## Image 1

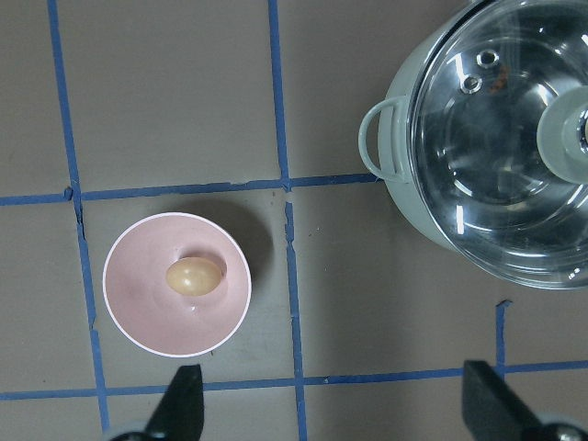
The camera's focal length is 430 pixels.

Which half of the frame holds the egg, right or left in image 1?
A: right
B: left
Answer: B
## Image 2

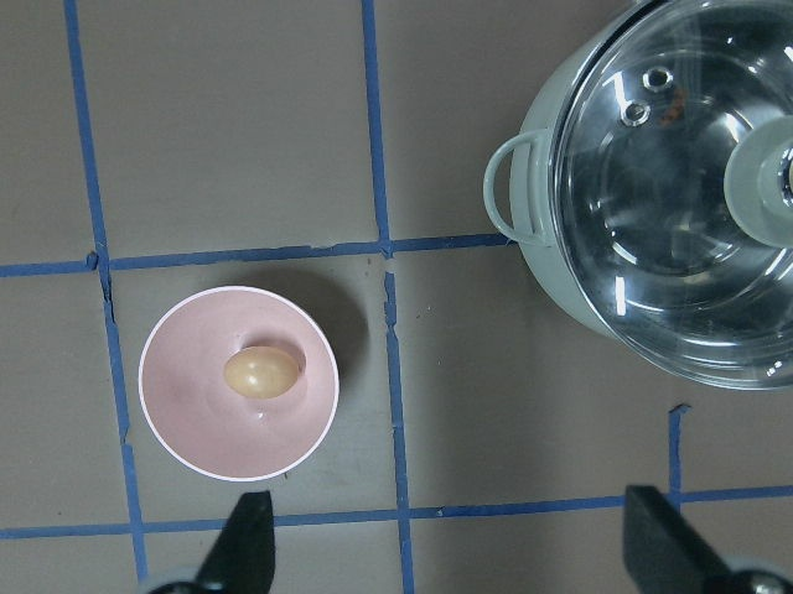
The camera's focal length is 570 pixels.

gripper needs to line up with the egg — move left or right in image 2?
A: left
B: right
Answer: A
